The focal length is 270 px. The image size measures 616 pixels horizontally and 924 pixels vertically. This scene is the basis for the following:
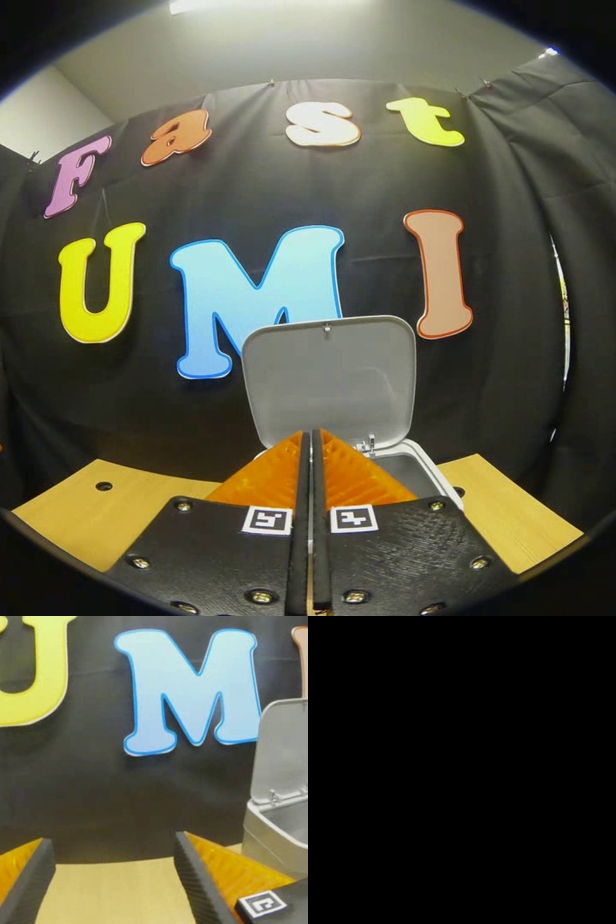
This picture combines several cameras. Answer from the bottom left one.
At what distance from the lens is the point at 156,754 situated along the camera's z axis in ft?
2.086

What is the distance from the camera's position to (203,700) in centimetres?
62.2

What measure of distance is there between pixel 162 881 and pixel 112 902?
0.149 meters

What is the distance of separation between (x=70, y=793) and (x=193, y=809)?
1.059 feet

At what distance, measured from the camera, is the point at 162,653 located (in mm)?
572

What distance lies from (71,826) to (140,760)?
10.37 inches

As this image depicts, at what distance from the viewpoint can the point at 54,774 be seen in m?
0.603

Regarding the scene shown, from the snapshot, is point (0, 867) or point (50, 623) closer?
point (0, 867)

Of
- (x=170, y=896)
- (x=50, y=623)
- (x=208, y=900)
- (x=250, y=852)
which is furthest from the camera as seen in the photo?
(x=170, y=896)

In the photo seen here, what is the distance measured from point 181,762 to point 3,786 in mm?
450

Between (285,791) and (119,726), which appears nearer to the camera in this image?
(285,791)

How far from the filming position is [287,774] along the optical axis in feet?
1.484

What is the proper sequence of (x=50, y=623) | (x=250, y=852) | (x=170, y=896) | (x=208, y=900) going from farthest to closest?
1. (x=170, y=896)
2. (x=50, y=623)
3. (x=250, y=852)
4. (x=208, y=900)

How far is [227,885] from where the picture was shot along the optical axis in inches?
3.73

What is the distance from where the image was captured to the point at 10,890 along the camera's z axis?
84mm

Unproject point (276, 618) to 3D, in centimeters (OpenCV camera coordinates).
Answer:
(39.2, -47.9, 61.0)

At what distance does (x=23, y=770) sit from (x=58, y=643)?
36.0cm

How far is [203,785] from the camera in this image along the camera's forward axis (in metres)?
0.687

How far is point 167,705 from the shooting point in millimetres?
608

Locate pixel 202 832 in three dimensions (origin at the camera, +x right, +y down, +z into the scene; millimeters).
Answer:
(139, 206, 732)

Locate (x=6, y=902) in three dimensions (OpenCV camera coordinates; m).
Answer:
(-0.049, 0.058, 0.075)

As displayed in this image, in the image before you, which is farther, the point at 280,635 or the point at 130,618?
the point at 280,635

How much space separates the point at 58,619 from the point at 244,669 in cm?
49.7
